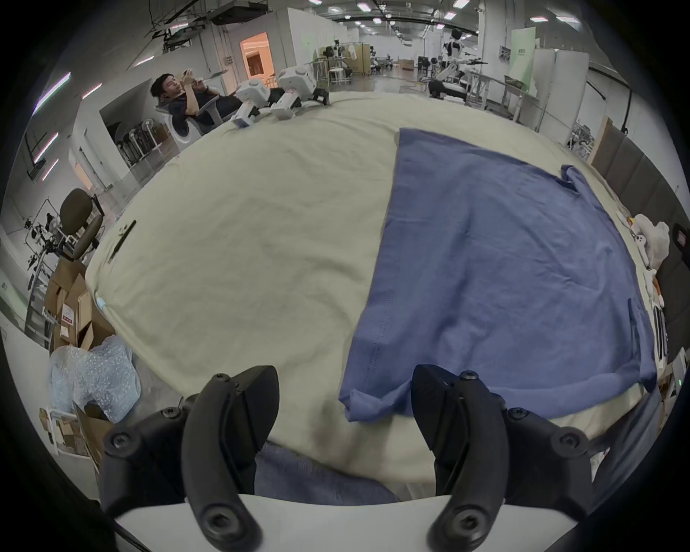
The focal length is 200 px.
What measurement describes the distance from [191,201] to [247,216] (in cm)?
17.1

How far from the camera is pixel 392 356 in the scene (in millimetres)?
136

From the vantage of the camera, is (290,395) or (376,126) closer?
(290,395)

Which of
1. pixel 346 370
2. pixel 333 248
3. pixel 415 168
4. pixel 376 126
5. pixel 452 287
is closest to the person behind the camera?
pixel 346 370

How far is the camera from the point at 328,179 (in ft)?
0.859

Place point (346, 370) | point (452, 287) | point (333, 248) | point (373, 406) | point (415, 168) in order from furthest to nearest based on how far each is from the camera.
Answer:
point (415, 168), point (333, 248), point (452, 287), point (346, 370), point (373, 406)

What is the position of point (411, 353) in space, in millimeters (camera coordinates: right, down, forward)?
(48, 56, 137)

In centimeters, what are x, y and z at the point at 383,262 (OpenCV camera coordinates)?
(3.4, -1.2, 18.0)

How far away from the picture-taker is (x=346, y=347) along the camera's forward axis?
0.477 ft

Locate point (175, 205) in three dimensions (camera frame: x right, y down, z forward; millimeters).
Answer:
(-330, -138, 289)

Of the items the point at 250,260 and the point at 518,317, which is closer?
the point at 518,317

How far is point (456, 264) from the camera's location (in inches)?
6.76

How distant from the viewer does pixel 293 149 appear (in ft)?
1.095

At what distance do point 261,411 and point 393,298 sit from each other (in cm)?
12.3

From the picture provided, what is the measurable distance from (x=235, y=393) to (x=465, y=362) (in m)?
0.152

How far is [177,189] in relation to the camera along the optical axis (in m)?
0.330

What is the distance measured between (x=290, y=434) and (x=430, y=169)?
0.355m

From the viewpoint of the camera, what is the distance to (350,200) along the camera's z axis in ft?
0.763

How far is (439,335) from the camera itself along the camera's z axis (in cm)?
14.3

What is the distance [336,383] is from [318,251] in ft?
0.390

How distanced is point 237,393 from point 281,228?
0.604ft

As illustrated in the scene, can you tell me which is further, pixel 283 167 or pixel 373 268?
pixel 283 167

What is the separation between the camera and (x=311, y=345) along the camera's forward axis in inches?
5.82
